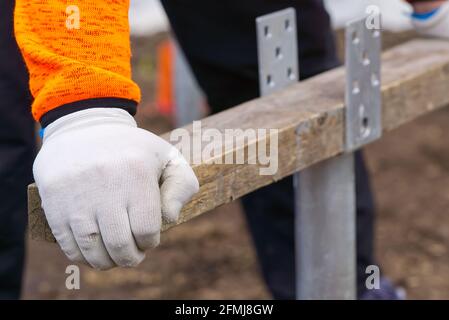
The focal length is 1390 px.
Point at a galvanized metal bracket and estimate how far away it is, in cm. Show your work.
Pixel: (363, 84)
Endpoints: (361, 146), (364, 18)
Span in pixels = √((364 − 361)² + (146 − 18)²) = 128 px
True span ≈ 14.0 cm
Distance = focal length × true span / span in pixels = 1390 × 14.0 / 128 = 152.0 cm
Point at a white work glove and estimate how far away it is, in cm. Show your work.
Pixel: (109, 186)
Endpoints: (67, 116), (147, 248)
Span in pixels = √((147 − 67)² + (248 − 116)²) = 154 px
True span ≈ 13.2 cm
Distance = focal length × true span / span in pixels = 1390 × 13.2 / 154 = 119.1 cm
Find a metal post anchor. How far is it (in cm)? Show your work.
Pixel: (332, 173)
Endpoints: (292, 9), (332, 297)
Span in pixels = √((332 − 292)² + (297 − 9)²) = 291 px
True span ≈ 33.3 cm
Distance = focal length × true span / span in pixels = 1390 × 33.3 / 291 = 159.1 cm
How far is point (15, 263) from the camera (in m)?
1.70
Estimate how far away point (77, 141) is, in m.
1.21
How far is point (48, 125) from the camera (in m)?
1.26
